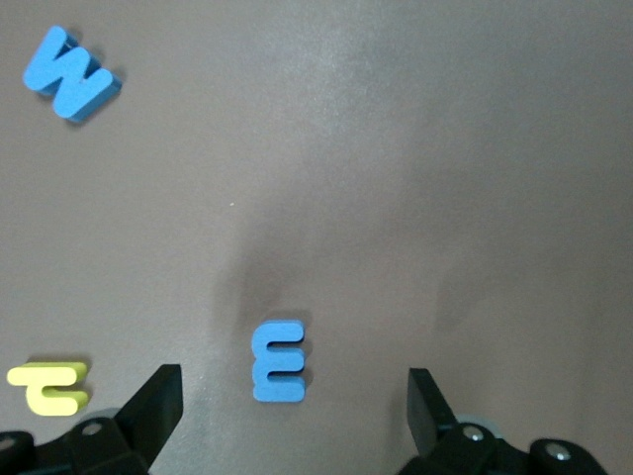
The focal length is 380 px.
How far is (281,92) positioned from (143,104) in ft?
0.218

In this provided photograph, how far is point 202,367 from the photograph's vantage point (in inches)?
7.22

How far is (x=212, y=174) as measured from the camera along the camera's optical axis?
18.2 cm

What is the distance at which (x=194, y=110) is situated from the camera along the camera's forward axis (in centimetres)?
18.1

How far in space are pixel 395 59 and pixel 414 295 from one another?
0.359 ft

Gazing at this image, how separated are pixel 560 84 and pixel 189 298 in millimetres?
198

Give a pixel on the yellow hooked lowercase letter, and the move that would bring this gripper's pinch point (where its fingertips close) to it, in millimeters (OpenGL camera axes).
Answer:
(50,386), offset (-121, -8, -21)

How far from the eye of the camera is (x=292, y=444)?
0.182 m

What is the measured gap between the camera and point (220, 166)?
0.181 m

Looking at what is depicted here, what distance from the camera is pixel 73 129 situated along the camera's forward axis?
0.606 feet

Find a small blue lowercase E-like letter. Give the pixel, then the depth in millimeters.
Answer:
(278, 362), 175 millimeters

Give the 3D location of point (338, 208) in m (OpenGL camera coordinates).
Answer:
(0.009, 0.016, -0.179)

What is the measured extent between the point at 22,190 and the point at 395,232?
0.182 meters

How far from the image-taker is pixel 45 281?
187mm

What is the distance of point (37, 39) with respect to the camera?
18.5 cm

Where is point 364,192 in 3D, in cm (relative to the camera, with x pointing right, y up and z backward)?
(2.1, 2.3, -17.8)
